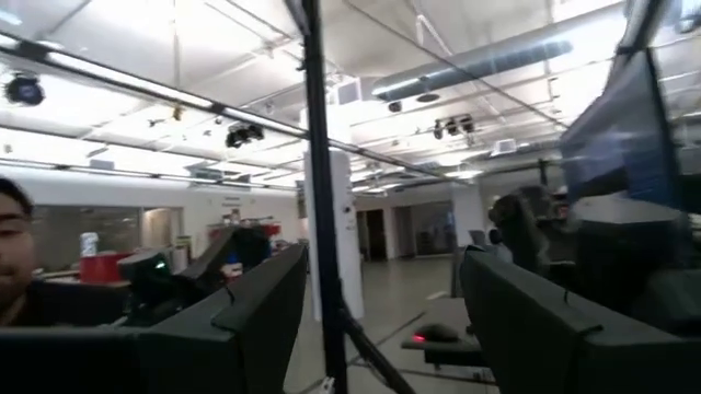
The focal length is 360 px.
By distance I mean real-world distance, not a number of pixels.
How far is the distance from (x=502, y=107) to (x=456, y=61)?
5.851 feet

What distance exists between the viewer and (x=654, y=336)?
5.5cm

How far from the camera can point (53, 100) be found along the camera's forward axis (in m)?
3.71

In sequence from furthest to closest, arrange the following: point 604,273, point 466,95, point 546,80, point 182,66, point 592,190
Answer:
point 466,95
point 546,80
point 182,66
point 592,190
point 604,273

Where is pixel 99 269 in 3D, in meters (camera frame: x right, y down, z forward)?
(-2.044, 0.581, 2.863)

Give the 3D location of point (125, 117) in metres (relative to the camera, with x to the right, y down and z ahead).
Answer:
(-2.663, -0.951, 4.169)

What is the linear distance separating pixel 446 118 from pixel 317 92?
15.761ft

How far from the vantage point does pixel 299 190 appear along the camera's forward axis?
5.89m

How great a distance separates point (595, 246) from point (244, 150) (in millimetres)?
5521

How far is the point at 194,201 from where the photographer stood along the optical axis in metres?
5.37

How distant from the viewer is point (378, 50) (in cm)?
356.1

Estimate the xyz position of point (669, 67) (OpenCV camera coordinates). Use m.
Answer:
(3.272, -1.345, 3.626)

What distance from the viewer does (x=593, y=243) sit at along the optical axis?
0.26 meters

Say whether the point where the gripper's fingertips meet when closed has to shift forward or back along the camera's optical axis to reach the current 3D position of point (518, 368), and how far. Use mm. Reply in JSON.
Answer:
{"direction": "back", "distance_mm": 33}

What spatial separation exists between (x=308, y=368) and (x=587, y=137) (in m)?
3.10

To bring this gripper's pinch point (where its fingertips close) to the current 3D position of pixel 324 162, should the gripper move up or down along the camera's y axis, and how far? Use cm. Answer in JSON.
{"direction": "up", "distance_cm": 9.0}

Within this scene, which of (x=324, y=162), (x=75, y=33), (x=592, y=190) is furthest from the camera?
(x=75, y=33)

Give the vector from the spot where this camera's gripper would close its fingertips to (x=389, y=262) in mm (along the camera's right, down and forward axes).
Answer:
(610, 1017, 5664)

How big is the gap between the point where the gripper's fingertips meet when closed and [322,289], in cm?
60.7

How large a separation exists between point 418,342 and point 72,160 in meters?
5.25

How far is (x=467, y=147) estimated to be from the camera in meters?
5.43

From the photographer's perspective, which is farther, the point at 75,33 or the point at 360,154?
the point at 360,154

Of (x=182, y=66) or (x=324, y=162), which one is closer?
(x=324, y=162)

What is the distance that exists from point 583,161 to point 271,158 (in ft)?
16.26

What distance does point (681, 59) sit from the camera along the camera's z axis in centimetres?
351.4

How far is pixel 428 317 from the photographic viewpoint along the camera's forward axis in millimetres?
1183

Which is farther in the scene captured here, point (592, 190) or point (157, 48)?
point (157, 48)
